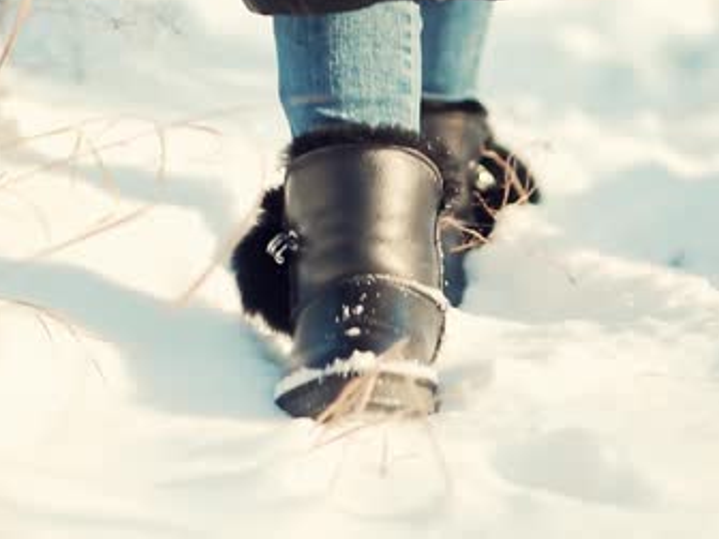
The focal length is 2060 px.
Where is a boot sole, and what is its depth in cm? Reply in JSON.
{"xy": [360, 396], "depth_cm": 125.5}
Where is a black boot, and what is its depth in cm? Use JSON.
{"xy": [352, 272], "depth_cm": 131.7}
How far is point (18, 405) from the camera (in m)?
1.225
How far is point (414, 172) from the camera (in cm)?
135.2
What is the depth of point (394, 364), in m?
1.277
